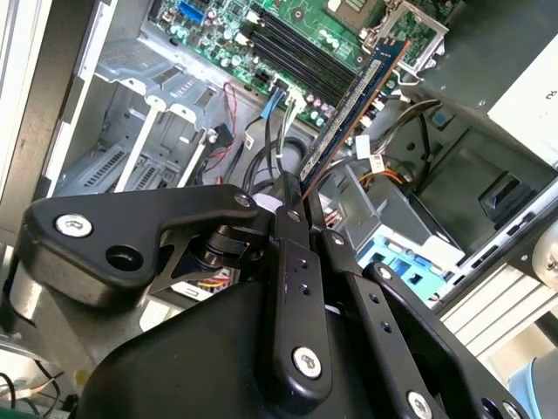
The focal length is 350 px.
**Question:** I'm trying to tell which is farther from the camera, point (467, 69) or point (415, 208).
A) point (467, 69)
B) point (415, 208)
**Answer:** B) point (415, 208)

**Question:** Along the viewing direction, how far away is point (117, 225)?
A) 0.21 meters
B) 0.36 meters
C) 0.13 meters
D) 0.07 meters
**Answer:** D) 0.07 meters

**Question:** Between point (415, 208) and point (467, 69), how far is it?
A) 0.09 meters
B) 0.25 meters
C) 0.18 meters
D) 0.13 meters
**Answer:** D) 0.13 meters

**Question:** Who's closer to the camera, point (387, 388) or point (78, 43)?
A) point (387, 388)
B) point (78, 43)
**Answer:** A) point (387, 388)

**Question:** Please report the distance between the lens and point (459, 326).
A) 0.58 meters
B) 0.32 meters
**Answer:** A) 0.58 meters

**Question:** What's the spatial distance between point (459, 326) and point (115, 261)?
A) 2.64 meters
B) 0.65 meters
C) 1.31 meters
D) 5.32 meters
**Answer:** B) 0.65 meters

